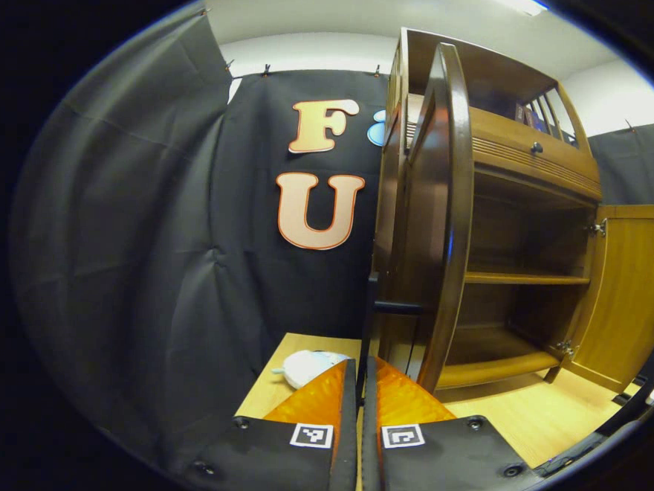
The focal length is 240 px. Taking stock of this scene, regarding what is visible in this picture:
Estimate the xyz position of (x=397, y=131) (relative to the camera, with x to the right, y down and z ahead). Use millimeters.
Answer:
(131, -257, 403)

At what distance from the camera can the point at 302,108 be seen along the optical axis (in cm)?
90.1

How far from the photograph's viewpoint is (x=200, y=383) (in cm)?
69.2

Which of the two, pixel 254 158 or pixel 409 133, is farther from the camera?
pixel 254 158

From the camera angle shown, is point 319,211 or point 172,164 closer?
point 172,164

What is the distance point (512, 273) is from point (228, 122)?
48.82 inches

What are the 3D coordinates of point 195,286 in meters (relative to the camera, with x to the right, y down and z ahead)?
(-0.489, 0.162, 0.773)

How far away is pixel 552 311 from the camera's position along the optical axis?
45.5 cm

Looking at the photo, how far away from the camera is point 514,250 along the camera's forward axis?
654mm

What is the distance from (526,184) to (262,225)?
90.3 centimetres

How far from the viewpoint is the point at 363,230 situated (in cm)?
90.4

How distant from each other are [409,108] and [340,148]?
0.555 m

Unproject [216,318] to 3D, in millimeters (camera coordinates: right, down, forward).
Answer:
(-451, 319, 841)

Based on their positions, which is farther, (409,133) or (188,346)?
(188,346)

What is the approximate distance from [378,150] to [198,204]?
739mm

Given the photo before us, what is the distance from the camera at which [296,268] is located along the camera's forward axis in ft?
3.120

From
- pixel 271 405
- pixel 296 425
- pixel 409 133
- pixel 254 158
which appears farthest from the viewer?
pixel 254 158

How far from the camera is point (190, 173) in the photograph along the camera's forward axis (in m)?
0.744

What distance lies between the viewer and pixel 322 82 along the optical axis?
2.990 ft

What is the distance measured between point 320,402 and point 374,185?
0.891 metres

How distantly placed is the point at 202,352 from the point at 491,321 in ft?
3.669

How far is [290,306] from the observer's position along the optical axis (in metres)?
0.981

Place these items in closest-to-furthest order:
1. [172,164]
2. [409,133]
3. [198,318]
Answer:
1. [409,133]
2. [172,164]
3. [198,318]
